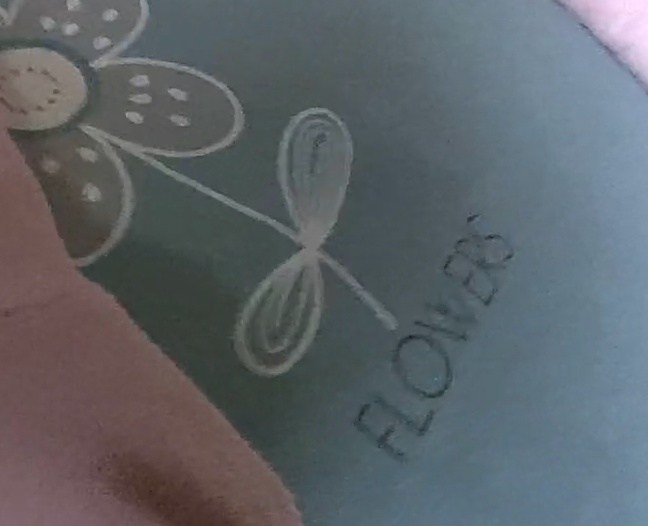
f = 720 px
[request] the depth at the surface at [104, 40] in meters? Roughly is fine.
[reply] 0.31
[request] Tell me how far into the scene the surface at [437, 451] sits, measured from the camera. (Unit: meters) Roughly is fine.
[reply] 0.28
[request] Find the distance between the surface at [593, 90] and the camera. (Unit: meters) Roughly is fine.
[reply] 0.48
[request] Distance of the surface at [219, 116] from camera < 0.2 m?
[reply] no
[request] How much distance separates the camera from the surface at [388, 242] in meters? Roughly is fine.
[reply] 0.32
